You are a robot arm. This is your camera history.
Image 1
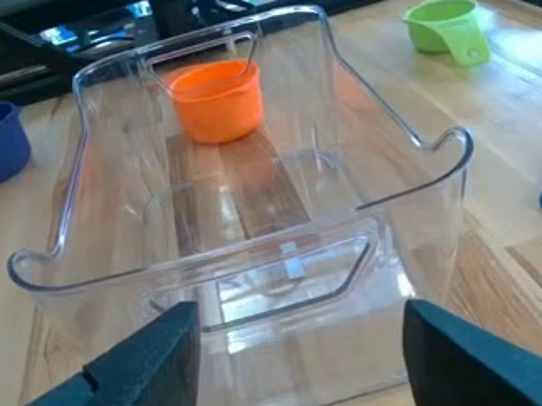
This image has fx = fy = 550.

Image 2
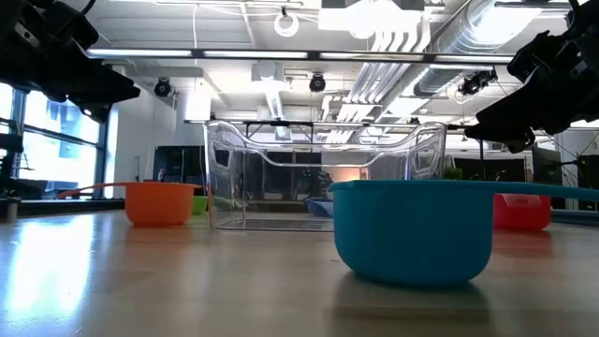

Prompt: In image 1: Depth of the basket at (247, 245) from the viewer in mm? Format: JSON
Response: {"estimate_mm": 185}

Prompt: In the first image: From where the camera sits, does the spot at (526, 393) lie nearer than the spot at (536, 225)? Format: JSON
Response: {"estimate": true}

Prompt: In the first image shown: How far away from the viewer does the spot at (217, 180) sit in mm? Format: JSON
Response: {"estimate_mm": 425}

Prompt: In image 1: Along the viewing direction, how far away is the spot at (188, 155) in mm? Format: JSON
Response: {"estimate_mm": 472}

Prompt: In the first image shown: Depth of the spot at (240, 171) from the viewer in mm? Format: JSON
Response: {"estimate_mm": 427}

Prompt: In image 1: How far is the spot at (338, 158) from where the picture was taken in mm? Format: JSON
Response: {"estimate_mm": 413}

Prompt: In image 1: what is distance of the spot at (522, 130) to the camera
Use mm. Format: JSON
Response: {"estimate_mm": 393}

